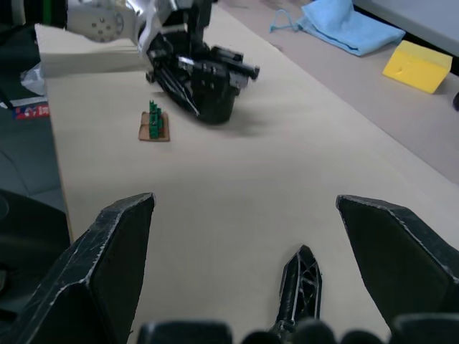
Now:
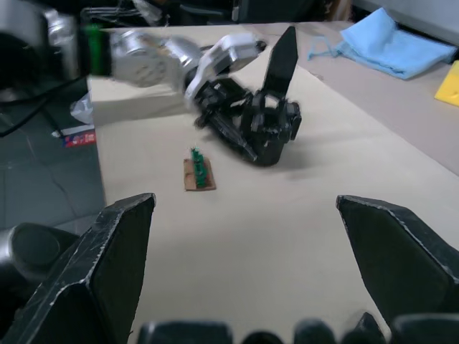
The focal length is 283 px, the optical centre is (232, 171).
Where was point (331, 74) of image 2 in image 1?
[291, 46]
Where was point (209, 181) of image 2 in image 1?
[163, 133]
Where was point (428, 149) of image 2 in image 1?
[372, 115]
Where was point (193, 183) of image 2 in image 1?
[147, 134]
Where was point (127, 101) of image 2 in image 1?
[81, 57]
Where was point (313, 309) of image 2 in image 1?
[256, 240]
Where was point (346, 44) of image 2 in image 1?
[307, 19]
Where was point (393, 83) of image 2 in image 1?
[347, 58]
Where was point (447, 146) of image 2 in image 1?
[388, 114]
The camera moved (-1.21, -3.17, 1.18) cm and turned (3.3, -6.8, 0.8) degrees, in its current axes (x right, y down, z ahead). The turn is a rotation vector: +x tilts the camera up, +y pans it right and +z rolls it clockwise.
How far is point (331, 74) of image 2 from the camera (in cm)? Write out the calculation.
Same point in image 1: (291, 46)
Lens distortion: small
Corrected for the turn = (291, 46) rotated by (-3.3, 6.8, -0.8) degrees = (324, 60)
Shift in y = 60 - 74 = -14 px
Pixels from centre = 60 - 171 = -111 px
Depth = (focal length * move down - pixels from centre * move ahead) / shift = (283 * (-3.17) - (-111) * 1.18) / (-14) = (-897.11 - (-130.98)) / (-14) = -766.13 / (-14) = 54.7 cm
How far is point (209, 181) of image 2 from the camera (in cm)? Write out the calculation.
Same point in image 1: (163, 133)
Lens distortion: small
Corrected for the turn = (163, 133) rotated by (-3.3, 6.8, -0.8) degrees = (198, 151)
Shift in y = 151 - 181 = -30 px
Pixels from centre = 151 - 171 = -20 px
Depth = (focal length * move down - pixels from centre * move ahead) / shift = (283 * (-3.17) - (-20) * 1.18) / (-30) = (-897.11 - (-23.6)) / (-30) = -873.51 / (-30) = 29.1 cm
